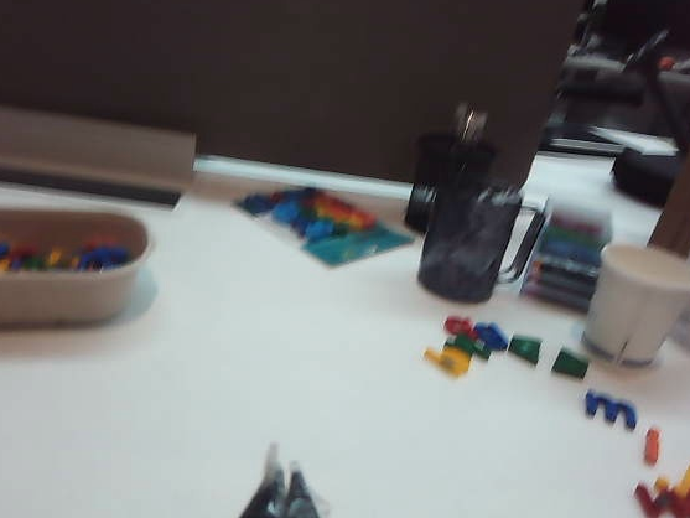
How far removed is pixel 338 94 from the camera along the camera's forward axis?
0.675m

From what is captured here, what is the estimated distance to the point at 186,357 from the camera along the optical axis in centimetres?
38.2

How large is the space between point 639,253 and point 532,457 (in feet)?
0.680

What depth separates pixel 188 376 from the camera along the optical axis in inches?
14.45

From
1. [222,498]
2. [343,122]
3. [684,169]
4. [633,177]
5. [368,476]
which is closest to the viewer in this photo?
[222,498]

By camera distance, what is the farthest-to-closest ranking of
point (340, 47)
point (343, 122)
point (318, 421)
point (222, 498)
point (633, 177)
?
point (633, 177)
point (343, 122)
point (340, 47)
point (318, 421)
point (222, 498)

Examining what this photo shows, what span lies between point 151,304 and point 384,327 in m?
0.184

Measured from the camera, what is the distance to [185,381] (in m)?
0.362

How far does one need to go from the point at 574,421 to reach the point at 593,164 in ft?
2.690

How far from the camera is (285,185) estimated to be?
720 mm

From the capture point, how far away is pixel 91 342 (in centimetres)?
38.2

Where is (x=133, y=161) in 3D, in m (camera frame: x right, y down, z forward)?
(-0.251, -0.115, 0.666)

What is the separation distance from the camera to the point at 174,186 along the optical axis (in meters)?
0.659

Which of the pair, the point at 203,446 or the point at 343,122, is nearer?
the point at 203,446

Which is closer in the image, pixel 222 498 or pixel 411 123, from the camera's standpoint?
pixel 222 498

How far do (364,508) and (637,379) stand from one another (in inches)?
10.34

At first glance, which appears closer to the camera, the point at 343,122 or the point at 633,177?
the point at 343,122

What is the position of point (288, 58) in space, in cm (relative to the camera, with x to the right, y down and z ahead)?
(-6.6, -23.2, 65.5)

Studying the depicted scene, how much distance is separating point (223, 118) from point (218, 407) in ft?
1.430

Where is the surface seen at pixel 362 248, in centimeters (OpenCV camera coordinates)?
(1.8, -1.1, 57.9)

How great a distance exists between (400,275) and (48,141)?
44.2 cm

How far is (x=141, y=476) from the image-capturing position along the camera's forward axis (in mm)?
292

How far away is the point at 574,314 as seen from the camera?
0.524 meters
